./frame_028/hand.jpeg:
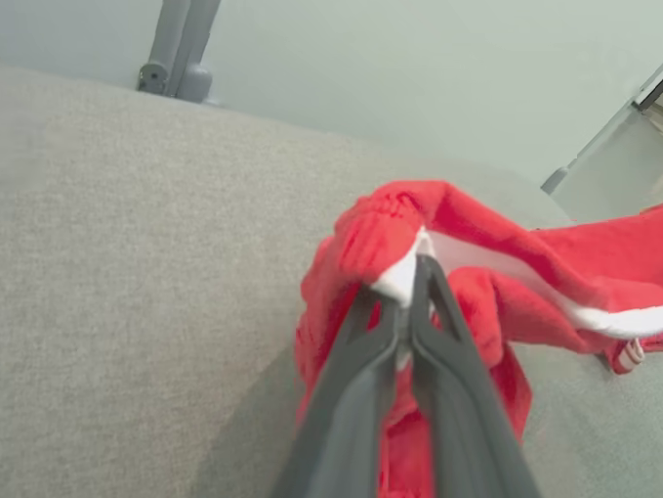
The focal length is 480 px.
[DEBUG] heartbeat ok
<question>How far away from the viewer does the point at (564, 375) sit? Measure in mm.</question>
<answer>389</answer>
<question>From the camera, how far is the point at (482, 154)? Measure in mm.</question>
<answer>1048</answer>
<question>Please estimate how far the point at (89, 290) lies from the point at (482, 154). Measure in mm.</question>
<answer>948</answer>
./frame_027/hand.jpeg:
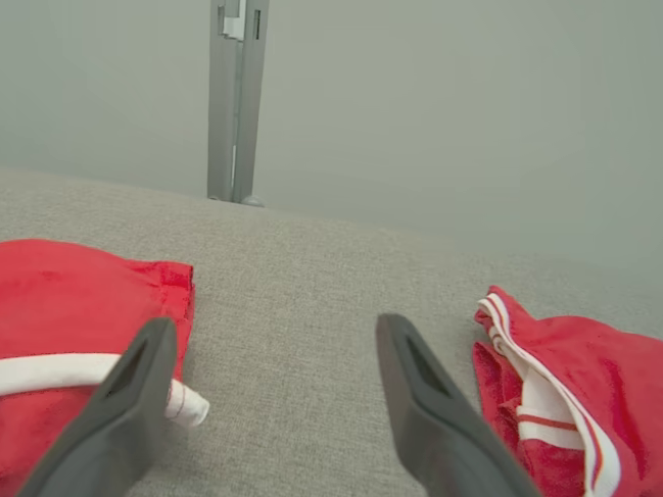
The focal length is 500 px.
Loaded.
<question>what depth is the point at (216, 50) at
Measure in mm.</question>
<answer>691</answer>
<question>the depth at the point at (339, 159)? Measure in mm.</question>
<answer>759</answer>
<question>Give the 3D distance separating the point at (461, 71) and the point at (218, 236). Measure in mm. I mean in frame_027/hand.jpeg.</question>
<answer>444</answer>
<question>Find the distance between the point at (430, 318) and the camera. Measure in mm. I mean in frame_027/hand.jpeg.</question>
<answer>335</answer>
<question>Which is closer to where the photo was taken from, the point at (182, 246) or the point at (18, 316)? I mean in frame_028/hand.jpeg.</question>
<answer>point at (18, 316)</answer>
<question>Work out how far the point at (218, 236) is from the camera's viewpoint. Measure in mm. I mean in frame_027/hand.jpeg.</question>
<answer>390</answer>
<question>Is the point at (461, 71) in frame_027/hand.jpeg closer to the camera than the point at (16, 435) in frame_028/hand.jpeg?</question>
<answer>nope</answer>
